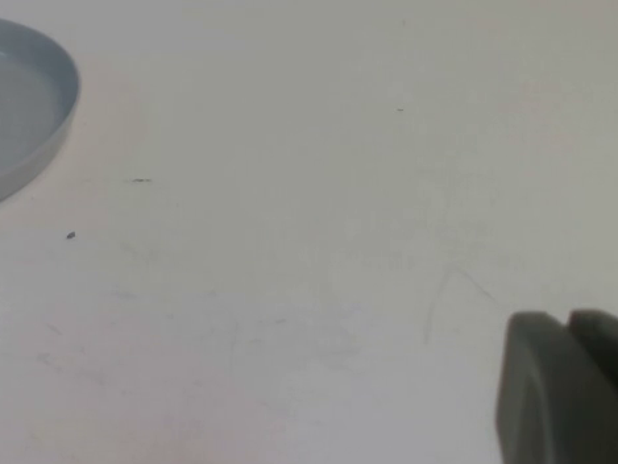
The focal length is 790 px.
[request] Work out how far the spot at pixel x=240, y=301 is from the spot at pixel x=407, y=290. I need it in centimeters.
[reply] 6.4
[request] How far does the spot at pixel x=407, y=290 lie from the point of view of this shot (centimeters)?
[reply] 30.5
[request] Of the spot at pixel x=319, y=388 and the spot at pixel x=581, y=418, which one is farther from the camera?
[reply] spot at pixel x=319, y=388
[request] which is deeper the spot at pixel x=399, y=273 or the spot at pixel x=554, y=430
[reply] spot at pixel x=399, y=273
[request] Can you tell if the spot at pixel x=240, y=301 is more than 40 cm away from the camera? Answer yes or no.
[reply] No.
[request] Tell me the distance from the camera to the spot at pixel x=448, y=421. I need it in centimeters.
[reply] 26.3
[request] Estimate how far the spot at pixel x=319, y=388 lies from the spot at pixel x=448, y=421 in the physical scene. I need it in centimeters.
[reply] 4.3
